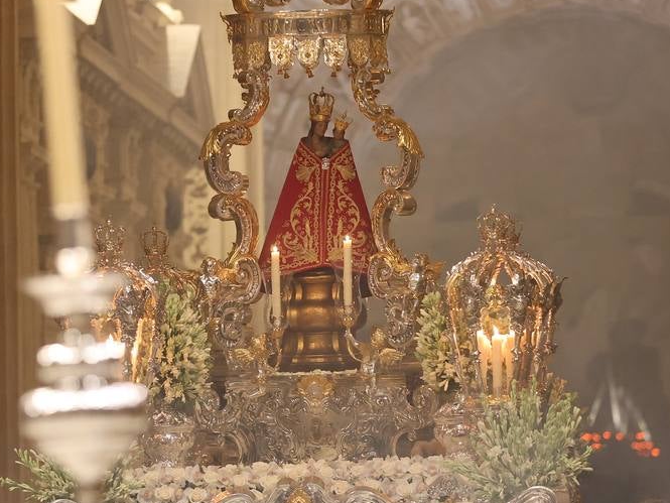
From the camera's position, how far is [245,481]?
1833cm

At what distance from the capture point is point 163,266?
67.7 feet

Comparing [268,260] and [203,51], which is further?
[203,51]

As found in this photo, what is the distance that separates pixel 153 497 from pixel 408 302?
3677 millimetres

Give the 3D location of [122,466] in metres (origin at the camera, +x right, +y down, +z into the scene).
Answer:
(-0.92, 0.93, 18.22)

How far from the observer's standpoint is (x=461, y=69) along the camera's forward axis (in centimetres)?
5344

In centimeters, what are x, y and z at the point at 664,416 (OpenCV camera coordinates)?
(407, 204, 5228)

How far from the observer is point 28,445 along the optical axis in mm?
27971

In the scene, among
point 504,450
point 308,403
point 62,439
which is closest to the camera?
point 62,439

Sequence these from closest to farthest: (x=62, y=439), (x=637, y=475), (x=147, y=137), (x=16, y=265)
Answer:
(x=62, y=439) < (x=16, y=265) < (x=147, y=137) < (x=637, y=475)

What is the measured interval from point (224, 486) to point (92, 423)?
13939 millimetres

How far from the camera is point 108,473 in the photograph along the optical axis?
17751 mm

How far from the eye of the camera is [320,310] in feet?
72.3

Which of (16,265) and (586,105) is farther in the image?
(586,105)

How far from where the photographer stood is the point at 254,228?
22438 millimetres

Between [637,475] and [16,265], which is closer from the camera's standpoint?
[16,265]

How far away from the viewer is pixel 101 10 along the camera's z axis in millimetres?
36859

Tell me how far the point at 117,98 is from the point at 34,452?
19.1 m

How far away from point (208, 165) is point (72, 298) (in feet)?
59.0

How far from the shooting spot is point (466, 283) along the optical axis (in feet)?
65.2

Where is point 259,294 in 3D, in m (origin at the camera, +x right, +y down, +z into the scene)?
(-0.39, 0.22, 21.92)

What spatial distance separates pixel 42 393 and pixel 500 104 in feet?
161

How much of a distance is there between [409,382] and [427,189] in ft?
107
